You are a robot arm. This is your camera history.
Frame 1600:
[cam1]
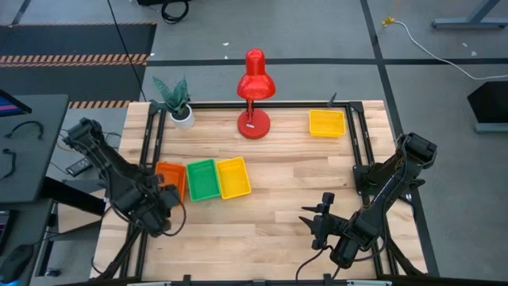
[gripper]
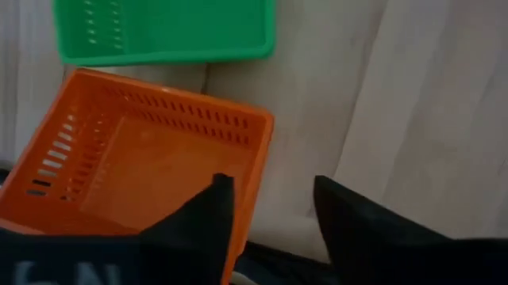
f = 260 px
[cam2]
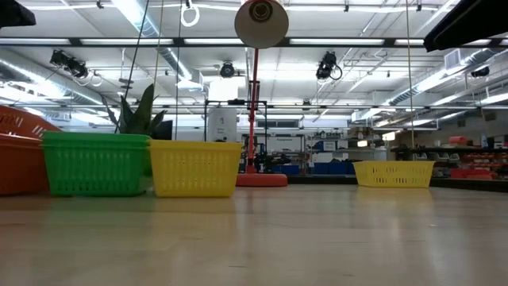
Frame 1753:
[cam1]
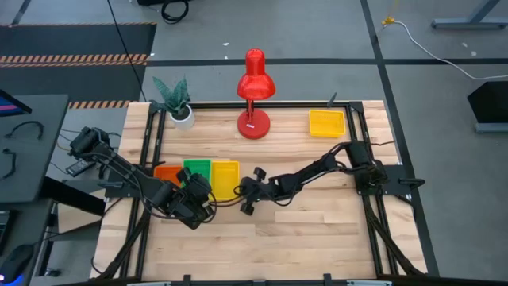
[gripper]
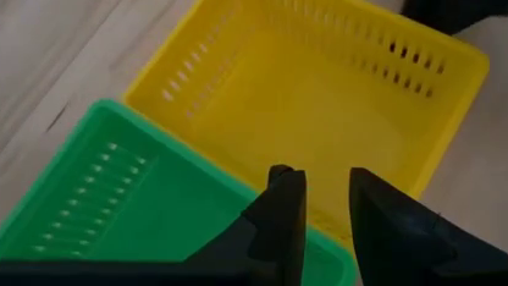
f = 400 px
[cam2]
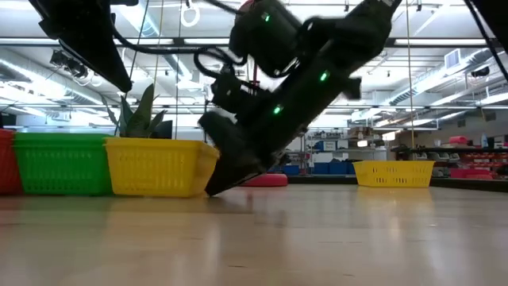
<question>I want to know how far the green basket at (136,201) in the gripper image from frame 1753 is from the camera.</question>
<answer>Roughly 26.8 centimeters.</answer>
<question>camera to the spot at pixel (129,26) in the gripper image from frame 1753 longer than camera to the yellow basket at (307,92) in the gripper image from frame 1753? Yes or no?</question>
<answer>Yes</answer>
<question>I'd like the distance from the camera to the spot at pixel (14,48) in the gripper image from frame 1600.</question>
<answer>Around 26.6 centimeters.</answer>
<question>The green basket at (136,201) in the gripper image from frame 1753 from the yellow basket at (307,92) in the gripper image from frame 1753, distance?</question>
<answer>roughly 13.3 centimeters</answer>
